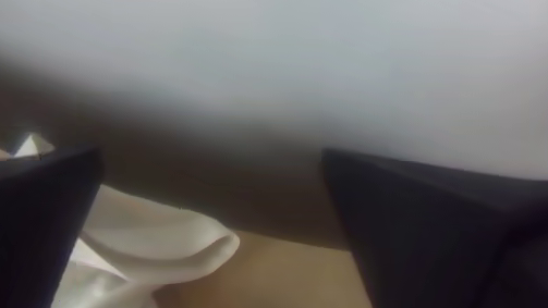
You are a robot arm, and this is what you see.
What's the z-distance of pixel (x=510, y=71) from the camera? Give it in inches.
The depth of pixel (x=510, y=71) is 8.4in.
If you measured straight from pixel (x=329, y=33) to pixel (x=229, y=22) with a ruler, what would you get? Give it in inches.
The straight-line distance between pixel (x=329, y=33) and pixel (x=229, y=22) is 2.4in.
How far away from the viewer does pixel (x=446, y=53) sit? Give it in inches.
Measured from the camera, pixel (x=446, y=53) is 8.2in away.
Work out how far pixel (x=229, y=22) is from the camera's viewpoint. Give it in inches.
Pixel (x=229, y=22) is at a depth of 8.3in.
